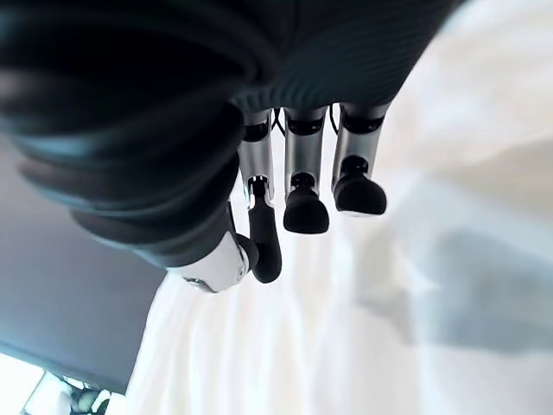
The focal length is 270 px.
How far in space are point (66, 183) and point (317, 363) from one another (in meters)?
0.222

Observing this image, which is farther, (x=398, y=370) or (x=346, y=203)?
(x=398, y=370)

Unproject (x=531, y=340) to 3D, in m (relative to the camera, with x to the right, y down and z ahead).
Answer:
(0.135, 0.060, 0.135)

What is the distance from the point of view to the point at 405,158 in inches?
9.64

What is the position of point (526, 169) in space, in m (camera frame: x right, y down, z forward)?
(0.165, -0.032, 0.170)

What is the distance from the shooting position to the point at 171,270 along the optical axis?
0.318 feet

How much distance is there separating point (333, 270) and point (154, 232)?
0.657 ft

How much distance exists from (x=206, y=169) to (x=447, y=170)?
21.2cm

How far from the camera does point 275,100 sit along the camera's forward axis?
87mm

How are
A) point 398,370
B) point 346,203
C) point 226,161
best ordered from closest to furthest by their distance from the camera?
point 226,161 → point 346,203 → point 398,370

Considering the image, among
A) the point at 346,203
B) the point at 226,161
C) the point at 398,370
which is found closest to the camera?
the point at 226,161

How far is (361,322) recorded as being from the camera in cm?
20.8

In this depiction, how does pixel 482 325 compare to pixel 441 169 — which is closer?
pixel 482 325

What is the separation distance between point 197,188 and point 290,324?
22.3 centimetres

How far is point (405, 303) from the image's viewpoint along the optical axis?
0.190 meters

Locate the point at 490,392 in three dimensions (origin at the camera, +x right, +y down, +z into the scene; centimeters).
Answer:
(11.6, 8.8, 13.8)

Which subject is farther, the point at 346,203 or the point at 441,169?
the point at 441,169

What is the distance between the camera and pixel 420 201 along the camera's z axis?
0.703 feet

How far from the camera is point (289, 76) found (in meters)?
0.075

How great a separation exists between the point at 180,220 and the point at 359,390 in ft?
0.604

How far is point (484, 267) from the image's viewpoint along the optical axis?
0.164 meters

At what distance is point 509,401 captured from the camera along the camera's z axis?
0.429 feet

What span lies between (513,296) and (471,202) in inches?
2.60
